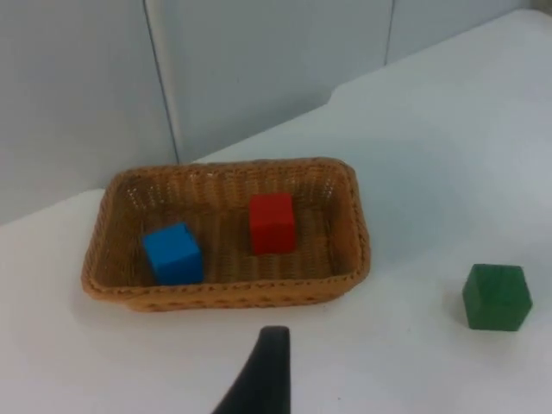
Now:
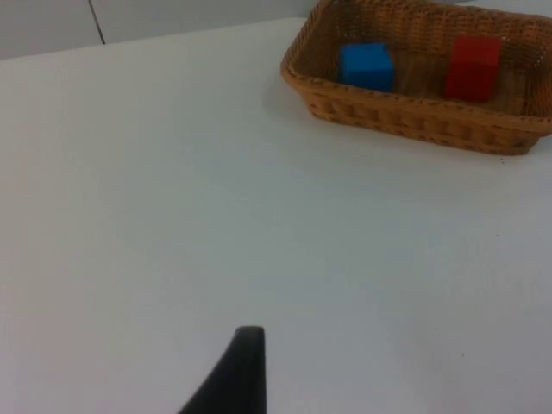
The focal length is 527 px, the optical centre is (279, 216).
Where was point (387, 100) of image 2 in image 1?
[202, 293]
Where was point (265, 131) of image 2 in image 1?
[83, 345]
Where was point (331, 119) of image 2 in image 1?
[152, 309]
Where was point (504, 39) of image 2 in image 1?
[293, 182]
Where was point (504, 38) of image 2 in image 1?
[293, 181]
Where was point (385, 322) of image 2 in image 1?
out of view
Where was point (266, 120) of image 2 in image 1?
[82, 329]
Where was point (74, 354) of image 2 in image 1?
out of view
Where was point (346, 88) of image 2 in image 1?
[157, 289]
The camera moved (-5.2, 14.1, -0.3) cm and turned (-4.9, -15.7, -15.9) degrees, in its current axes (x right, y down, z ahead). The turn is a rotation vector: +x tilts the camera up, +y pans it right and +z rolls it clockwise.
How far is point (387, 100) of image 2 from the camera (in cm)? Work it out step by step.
Same point in image 1: (202, 293)
Lens distortion: small
Without the rotation = (202, 293) rotated by (4.9, 15.7, 15.9) degrees = (334, 244)
Parallax in y = 244 − 100 = 144 px
Pixels from centre = 244 − 216 = 28 px
Depth = (focal length × move down − pixels from centre × move ahead) ÷ parallax = (527 × 14.1 − 28 × (-0.3)) ÷ 144 = (7430.7 − (-8.4)) ÷ 144 = 7439.1 ÷ 144 = 51.7 cm
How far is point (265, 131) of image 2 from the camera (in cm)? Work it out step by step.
Same point in image 1: (83, 345)
Lens distortion: small
Without the rotation = (83, 345) rotated by (4.9, 15.7, 15.9) degrees = (216, 257)
Parallax in y = 257 − 131 = 126 px
Pixels from centre = 257 − 216 = 41 px
Depth = (focal length × move down − pixels from centre × move ahead) ÷ parallax = (527 × 14.1 − 41 × (-0.3)) ÷ 126 = (7430.7 − (-12.3)) ÷ 126 = 7443 ÷ 126 = 59.1 cm
